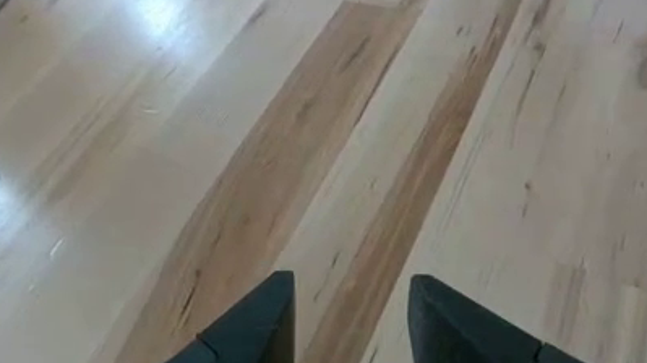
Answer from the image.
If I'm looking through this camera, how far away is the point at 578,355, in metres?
0.16 metres.
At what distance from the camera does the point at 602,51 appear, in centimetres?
24 centimetres.
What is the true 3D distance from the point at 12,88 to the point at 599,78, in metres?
0.29 metres.
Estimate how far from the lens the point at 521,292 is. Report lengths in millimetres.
177 millimetres.
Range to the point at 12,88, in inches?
11 inches.
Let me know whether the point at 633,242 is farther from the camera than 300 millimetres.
No.
